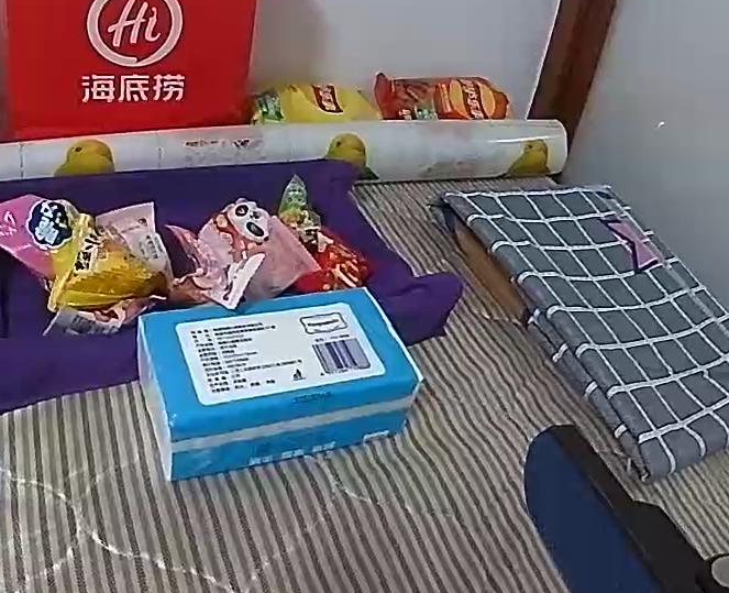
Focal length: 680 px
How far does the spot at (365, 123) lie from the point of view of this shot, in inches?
26.5 inches.

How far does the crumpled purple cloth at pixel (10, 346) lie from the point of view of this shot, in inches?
14.8 inches.

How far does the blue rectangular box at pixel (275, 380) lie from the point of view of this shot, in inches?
14.9 inches.

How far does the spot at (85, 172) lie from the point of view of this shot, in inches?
21.3 inches.

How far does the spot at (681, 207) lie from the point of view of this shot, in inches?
30.4 inches.

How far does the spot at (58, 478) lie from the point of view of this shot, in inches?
14.0 inches.

